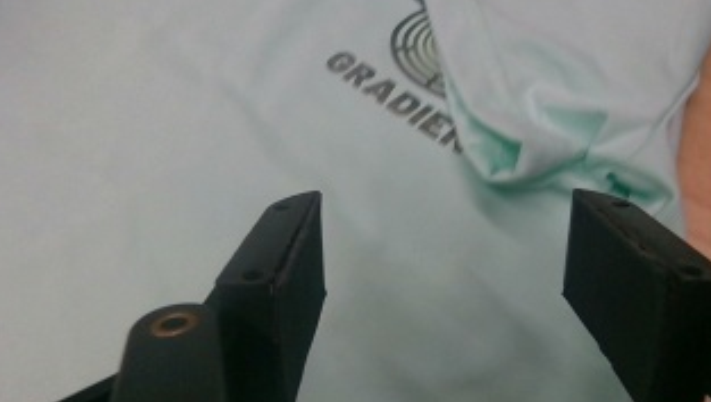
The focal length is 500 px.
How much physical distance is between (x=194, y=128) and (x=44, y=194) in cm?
5.5

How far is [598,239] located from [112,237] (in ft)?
0.487

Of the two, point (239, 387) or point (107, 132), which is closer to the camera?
point (239, 387)

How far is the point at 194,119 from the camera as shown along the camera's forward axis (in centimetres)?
18.6

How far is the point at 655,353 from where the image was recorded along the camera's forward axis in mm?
68

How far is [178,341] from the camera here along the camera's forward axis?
6.5 centimetres

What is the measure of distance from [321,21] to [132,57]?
0.076 meters

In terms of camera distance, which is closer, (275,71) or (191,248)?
(191,248)

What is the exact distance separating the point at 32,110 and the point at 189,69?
6.0 cm

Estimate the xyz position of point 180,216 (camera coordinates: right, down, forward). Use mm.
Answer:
(-57, 5, 169)

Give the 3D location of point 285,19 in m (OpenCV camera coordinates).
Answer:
(-0.028, -0.073, 0.199)

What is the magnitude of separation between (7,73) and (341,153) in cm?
14.1

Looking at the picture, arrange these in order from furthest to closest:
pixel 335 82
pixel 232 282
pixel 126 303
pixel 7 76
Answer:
pixel 7 76 > pixel 335 82 > pixel 126 303 > pixel 232 282

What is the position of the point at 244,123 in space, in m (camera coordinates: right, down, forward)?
(-0.039, -0.028, 0.181)

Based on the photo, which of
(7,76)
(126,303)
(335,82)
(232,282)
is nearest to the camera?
(232,282)

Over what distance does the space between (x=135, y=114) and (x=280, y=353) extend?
148 millimetres

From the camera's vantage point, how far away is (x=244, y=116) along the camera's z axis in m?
0.182

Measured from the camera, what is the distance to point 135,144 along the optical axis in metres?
0.184

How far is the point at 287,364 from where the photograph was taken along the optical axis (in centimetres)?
7.4

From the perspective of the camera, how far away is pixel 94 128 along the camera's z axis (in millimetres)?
190

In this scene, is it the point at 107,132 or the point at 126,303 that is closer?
the point at 126,303

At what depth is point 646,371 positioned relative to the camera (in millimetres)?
70

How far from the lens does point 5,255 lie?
0.558 ft
